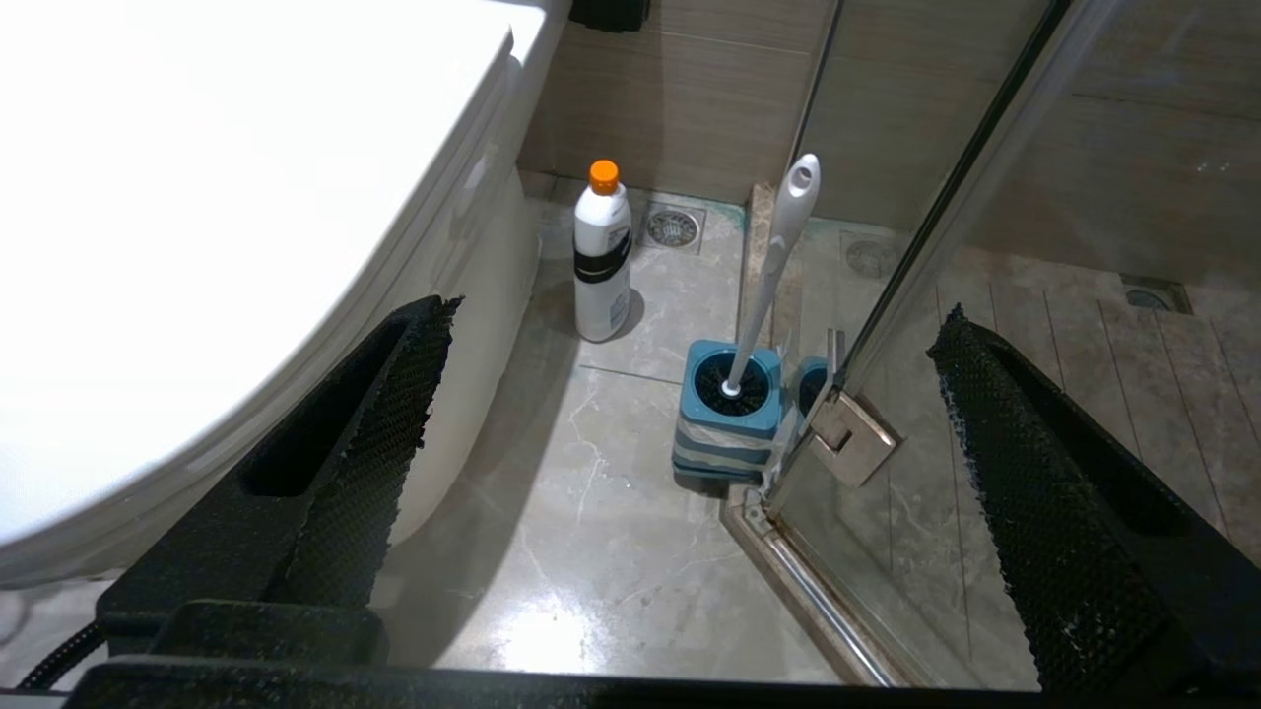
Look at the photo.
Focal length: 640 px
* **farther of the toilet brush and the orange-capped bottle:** orange-capped bottle
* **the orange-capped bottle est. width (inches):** 2.8
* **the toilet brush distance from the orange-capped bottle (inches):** 11.9
